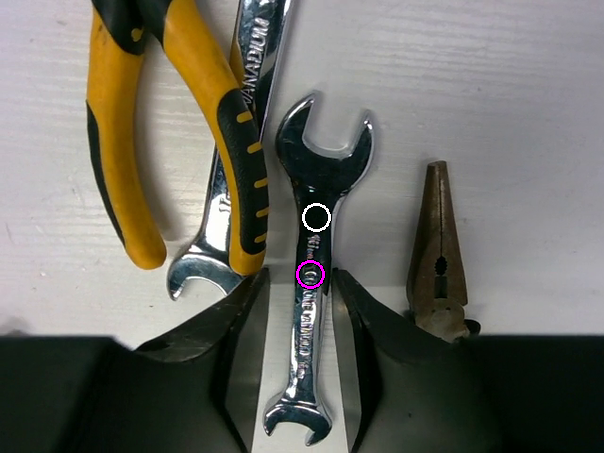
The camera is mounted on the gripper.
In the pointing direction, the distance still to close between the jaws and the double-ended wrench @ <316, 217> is 0.6 cm.
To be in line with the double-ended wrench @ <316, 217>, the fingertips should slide 0.6 cm right.
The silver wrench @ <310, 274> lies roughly 1.0 cm from the fingertips.
